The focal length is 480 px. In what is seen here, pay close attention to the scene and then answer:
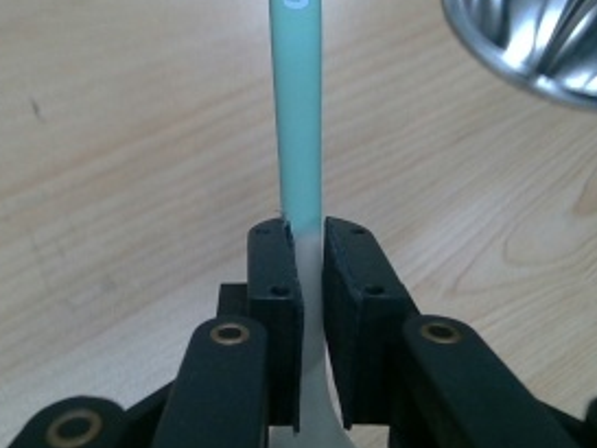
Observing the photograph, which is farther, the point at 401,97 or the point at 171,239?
the point at 401,97

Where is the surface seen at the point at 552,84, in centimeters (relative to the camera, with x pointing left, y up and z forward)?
(-12.5, 6.9, 24.7)

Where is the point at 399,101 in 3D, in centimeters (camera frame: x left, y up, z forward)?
(-4.9, 6.0, 23.8)

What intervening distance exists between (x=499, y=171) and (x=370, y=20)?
0.111 m

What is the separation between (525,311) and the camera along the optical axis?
7.48 inches

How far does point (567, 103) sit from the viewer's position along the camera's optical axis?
9.64 inches

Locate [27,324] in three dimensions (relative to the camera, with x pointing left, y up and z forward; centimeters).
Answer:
(10.2, -3.8, 16.9)

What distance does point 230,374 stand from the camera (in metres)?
0.061

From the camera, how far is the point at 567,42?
25.5cm

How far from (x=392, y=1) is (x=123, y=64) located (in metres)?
0.154

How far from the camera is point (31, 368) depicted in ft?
0.529

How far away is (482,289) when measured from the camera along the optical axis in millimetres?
193

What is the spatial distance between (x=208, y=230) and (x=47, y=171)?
0.079 meters

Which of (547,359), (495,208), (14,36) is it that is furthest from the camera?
(14,36)

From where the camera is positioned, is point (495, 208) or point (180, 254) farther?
point (495, 208)

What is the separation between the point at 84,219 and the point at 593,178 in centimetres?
22.5

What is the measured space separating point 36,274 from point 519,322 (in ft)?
0.618

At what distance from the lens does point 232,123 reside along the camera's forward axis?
0.732ft

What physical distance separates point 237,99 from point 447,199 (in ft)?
0.355

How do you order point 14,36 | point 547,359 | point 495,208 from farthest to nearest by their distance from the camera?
point 14,36 → point 495,208 → point 547,359

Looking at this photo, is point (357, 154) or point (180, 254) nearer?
point (180, 254)

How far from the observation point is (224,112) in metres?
0.226

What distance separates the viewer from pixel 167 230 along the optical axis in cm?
19.3
